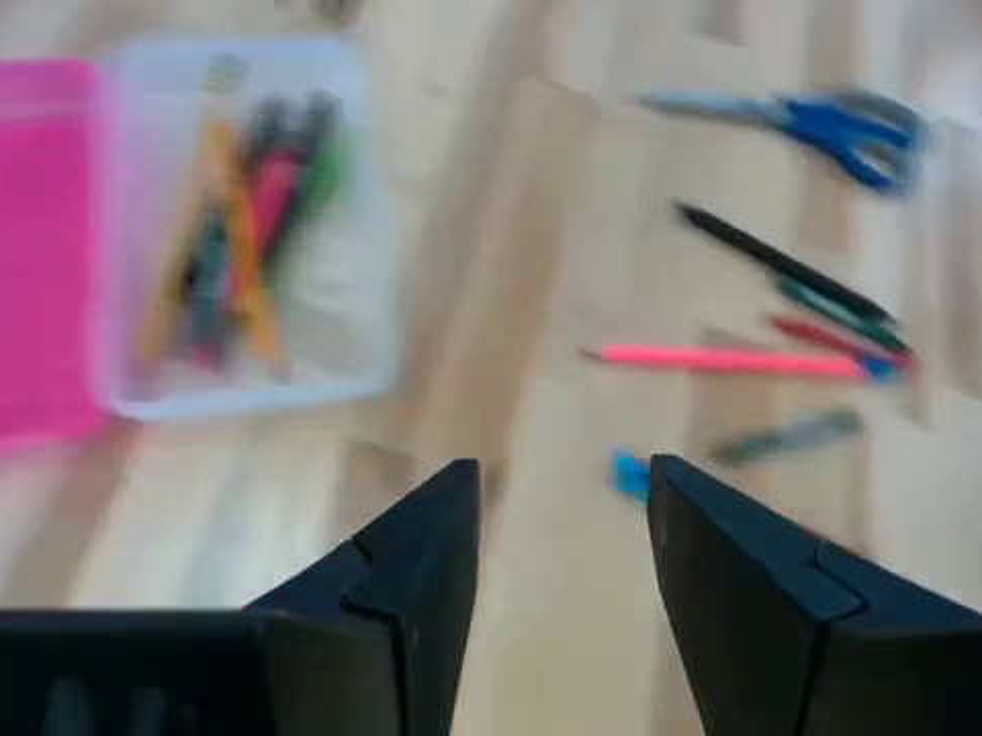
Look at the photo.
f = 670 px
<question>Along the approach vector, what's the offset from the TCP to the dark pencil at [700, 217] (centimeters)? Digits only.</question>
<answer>31.3</answer>
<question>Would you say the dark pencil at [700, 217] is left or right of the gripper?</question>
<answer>right</answer>
